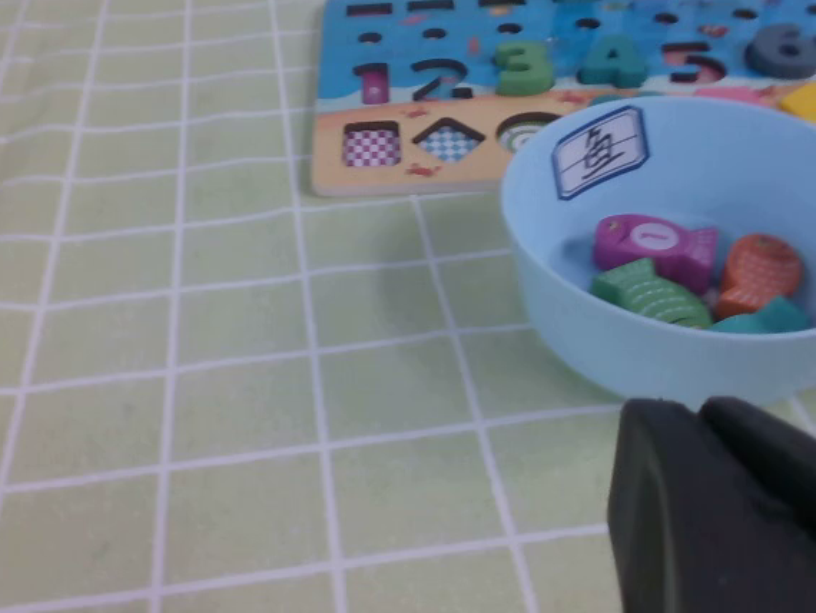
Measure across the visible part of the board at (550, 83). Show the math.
Physical size ≈ 19.0 cm
Opposite edges: (317, 99), (755, 69)
Apparent size = √((755 − 317)² + (99 − 69)²) = 439 px
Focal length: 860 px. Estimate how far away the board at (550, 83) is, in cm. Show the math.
Distance from the camera = focal length × physical size / apparent size = 860 × 19.0 / 439 = 37.2 cm
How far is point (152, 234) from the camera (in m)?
0.34
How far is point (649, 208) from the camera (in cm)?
31.0
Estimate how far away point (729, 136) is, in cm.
29.6
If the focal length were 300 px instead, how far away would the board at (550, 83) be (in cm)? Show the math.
Distance from the camera = focal length × physical size / apparent size = 300 × 19.0 / 439 = 13.0 cm
